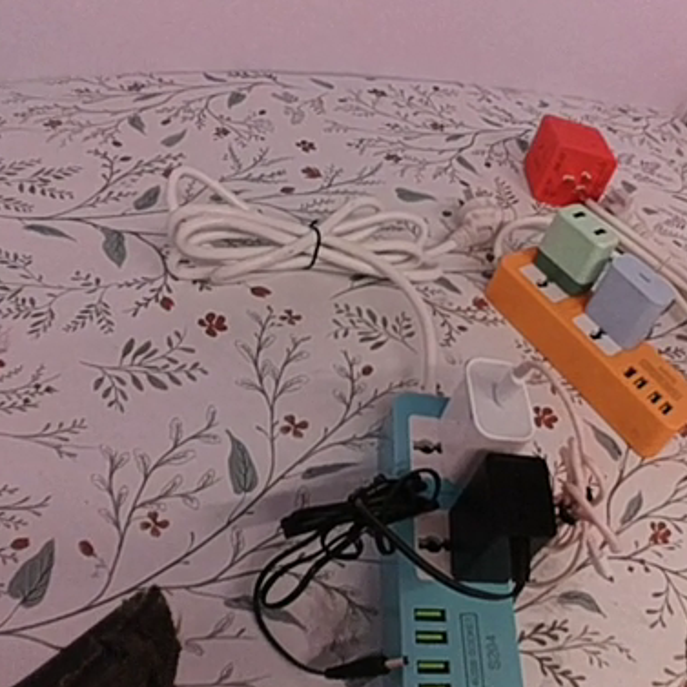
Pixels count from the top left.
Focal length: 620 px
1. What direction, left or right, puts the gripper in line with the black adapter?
right
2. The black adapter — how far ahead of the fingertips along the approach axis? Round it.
10 cm
